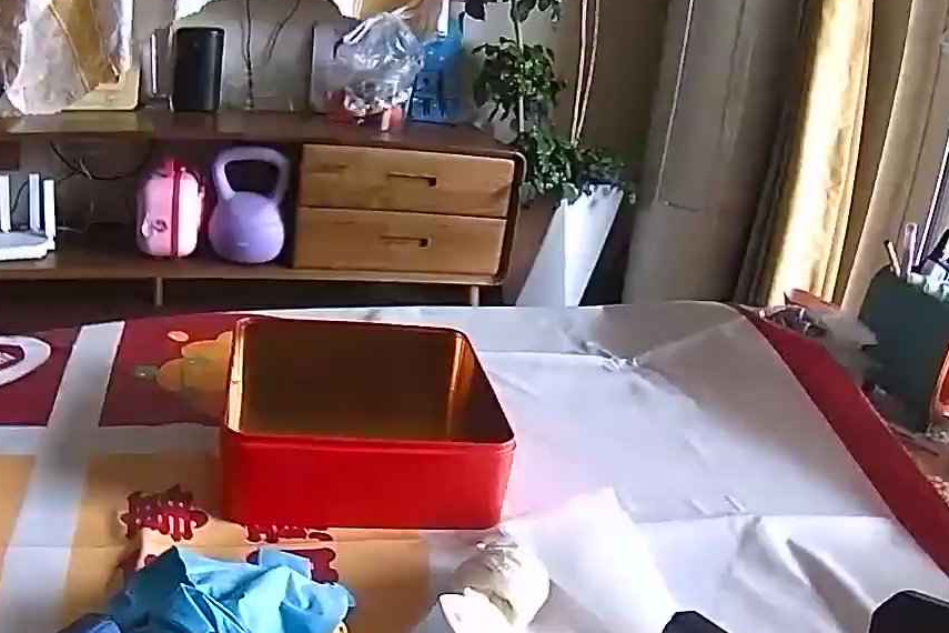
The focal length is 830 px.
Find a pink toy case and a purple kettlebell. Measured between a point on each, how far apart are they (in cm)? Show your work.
Pink toy case: pixel (169, 206), depth ≈ 177.3 cm
Purple kettlebell: pixel (249, 221), depth ≈ 181.7 cm
Difference across the image ≈ 18.0 cm
Depth difference = 181.7 - 177.3 = 4.4 cm
Total distance = √(difference across the image² + depth difference²) = √(18.0² + 4.4²) = 18.5 cm
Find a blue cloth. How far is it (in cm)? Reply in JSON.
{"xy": [236, 632], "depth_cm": 35.6}
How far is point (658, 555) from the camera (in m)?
0.514
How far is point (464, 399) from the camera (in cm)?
64.2
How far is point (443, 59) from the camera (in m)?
1.977
